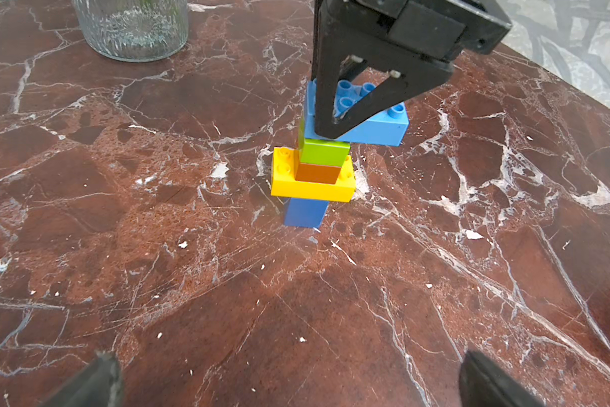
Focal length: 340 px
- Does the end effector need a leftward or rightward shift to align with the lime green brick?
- Right for the lime green brick.
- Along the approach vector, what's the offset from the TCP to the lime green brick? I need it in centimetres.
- About 15.5 centimeters along the axis.
